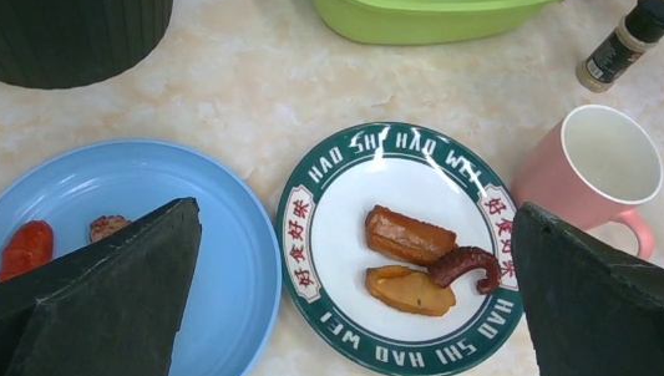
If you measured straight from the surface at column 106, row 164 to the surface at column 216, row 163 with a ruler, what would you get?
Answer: approximately 7.7 centimetres
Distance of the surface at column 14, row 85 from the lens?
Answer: approximately 41.6 centimetres
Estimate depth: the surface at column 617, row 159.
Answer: approximately 41.1 centimetres
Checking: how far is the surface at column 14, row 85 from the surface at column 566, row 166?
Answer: approximately 41.7 centimetres
